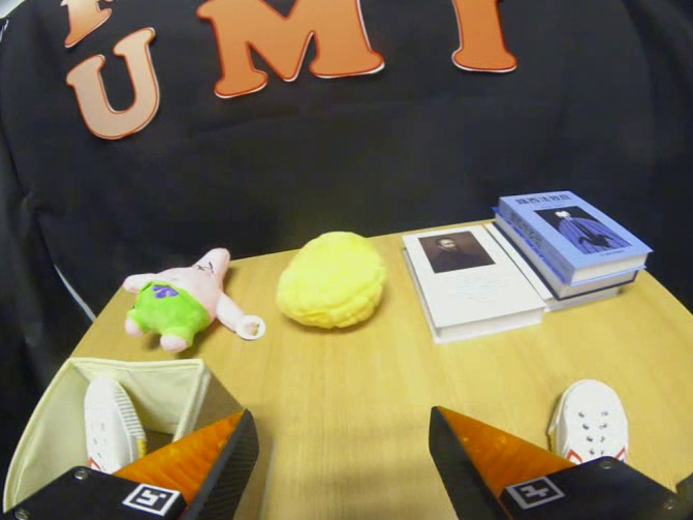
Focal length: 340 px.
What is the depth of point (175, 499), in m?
0.068
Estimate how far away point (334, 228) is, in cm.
77.9
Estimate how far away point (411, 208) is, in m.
0.747
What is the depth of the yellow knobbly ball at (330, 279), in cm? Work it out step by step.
Actual span ~ 14.2 cm
Edges: (280, 276), (386, 284)
Span in pixels = sqrt((386 - 280)**2 + (284 - 276)**2) = 106 px
Distance = focal length * actual span / span in pixels = 340 * 14.2 / 106 = 45.5 cm
